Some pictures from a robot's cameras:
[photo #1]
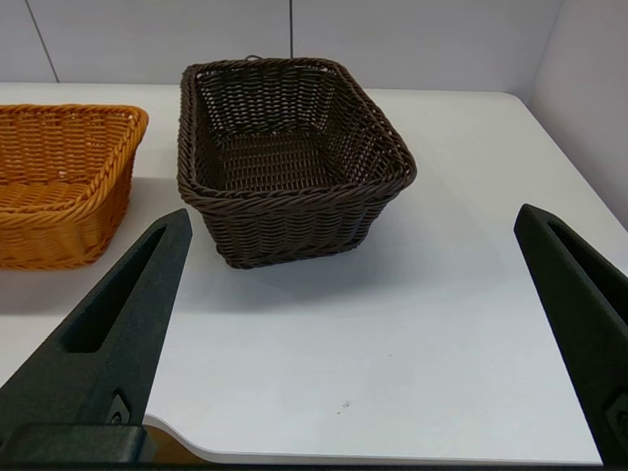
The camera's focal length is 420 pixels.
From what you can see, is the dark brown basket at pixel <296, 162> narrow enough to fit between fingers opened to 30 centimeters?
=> yes
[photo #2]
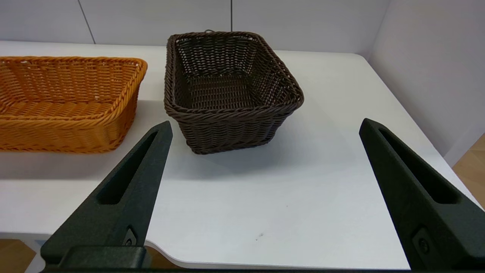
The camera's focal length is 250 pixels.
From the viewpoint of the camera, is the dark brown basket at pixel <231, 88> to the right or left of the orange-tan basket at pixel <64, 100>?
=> right
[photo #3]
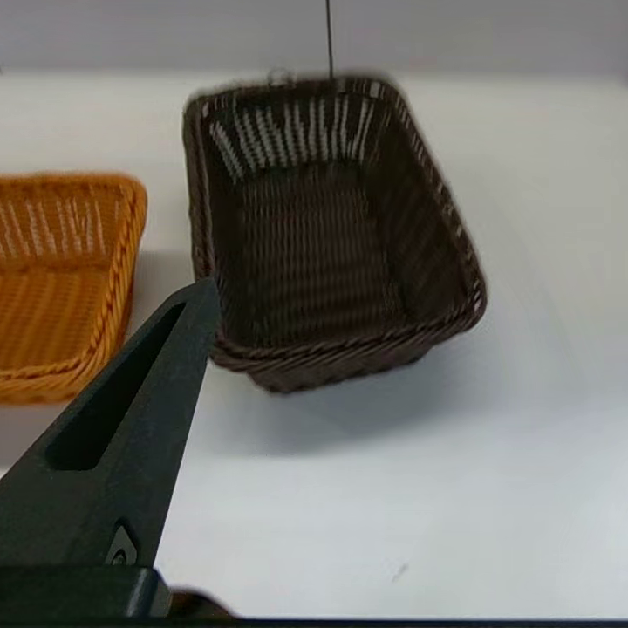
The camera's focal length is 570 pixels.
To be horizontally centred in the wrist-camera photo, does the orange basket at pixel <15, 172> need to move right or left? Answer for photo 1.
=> right
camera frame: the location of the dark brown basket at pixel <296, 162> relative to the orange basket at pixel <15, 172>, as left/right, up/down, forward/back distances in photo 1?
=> right by 31.7 centimeters, then up by 2.0 centimeters, then forward by 5.3 centimeters
